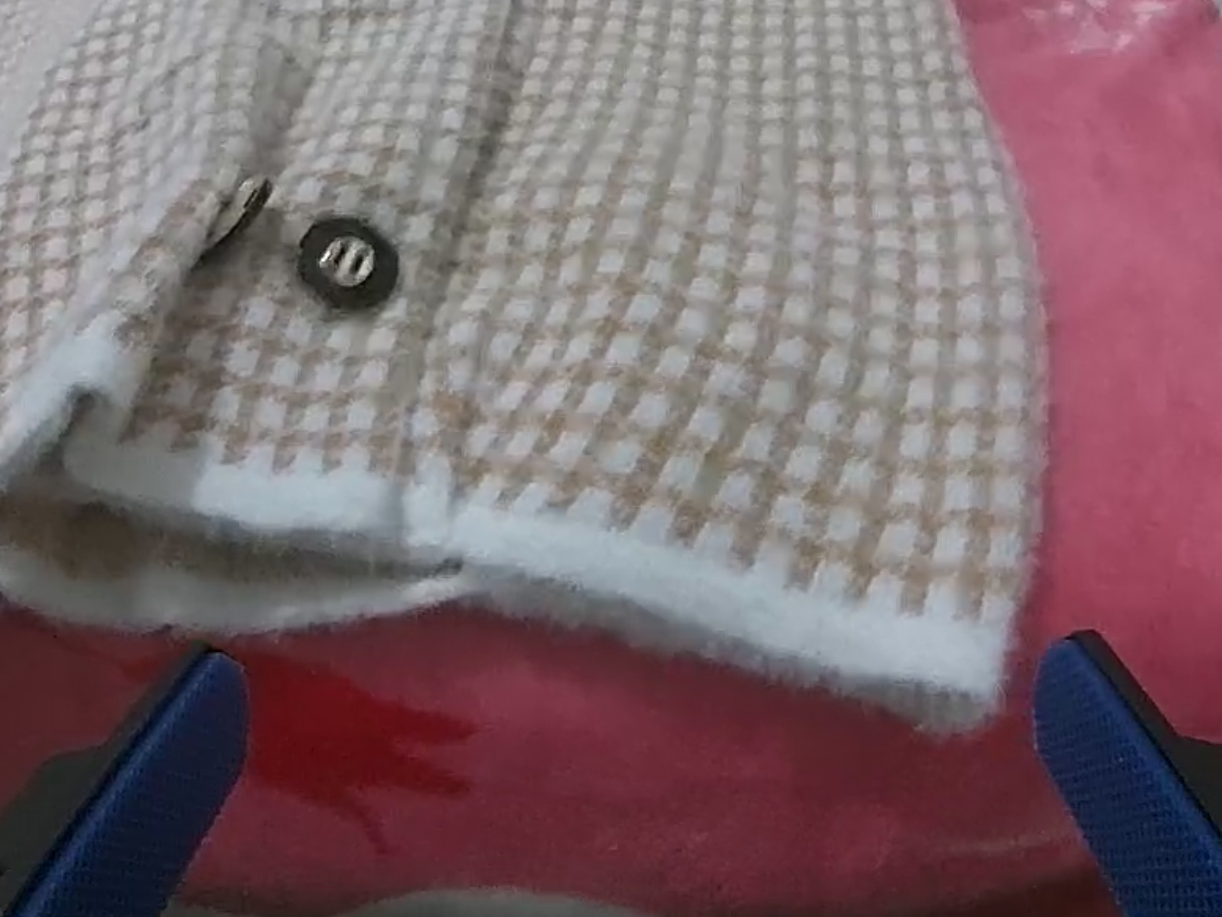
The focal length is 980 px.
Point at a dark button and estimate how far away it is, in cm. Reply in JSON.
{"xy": [350, 262], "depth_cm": 23.4}
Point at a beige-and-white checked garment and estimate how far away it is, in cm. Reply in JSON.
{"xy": [699, 367], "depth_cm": 21.9}
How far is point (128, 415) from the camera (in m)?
0.19
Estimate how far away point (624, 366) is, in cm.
21.8
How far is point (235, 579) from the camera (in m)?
0.19
